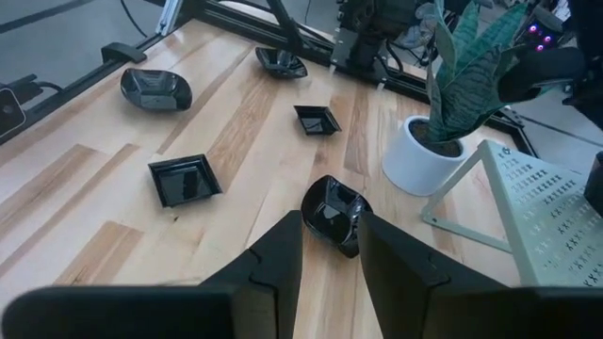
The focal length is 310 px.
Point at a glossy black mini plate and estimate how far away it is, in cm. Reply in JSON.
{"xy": [185, 180], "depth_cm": 33.9}
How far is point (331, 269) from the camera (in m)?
0.323
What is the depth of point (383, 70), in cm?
64.6
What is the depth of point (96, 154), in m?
0.339
